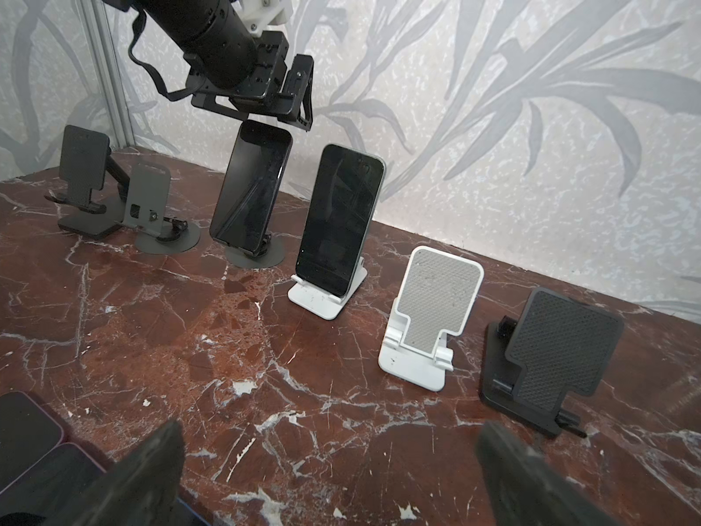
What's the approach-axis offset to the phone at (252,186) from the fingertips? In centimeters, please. Roughly 30.6 cm.
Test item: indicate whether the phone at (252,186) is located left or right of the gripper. Left.
